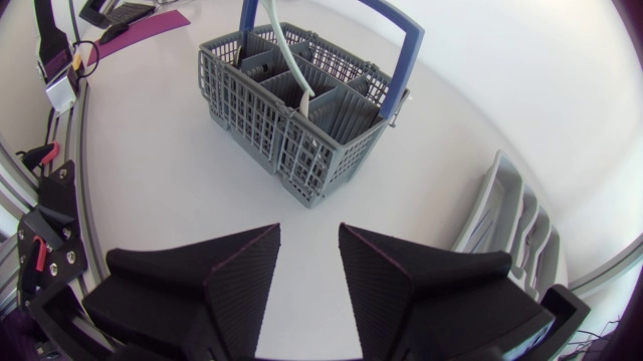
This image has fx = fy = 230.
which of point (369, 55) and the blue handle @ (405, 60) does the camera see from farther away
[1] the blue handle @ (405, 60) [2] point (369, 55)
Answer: 2
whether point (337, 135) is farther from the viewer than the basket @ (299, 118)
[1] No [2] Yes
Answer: 2
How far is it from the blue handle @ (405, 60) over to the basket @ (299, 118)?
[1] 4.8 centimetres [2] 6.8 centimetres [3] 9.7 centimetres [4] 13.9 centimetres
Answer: 3
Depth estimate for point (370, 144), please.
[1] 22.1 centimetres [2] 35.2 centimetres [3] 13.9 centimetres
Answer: 1
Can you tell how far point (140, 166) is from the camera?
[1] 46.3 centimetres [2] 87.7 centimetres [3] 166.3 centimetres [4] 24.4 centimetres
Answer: 4
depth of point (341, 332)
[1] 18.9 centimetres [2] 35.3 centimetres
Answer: 1
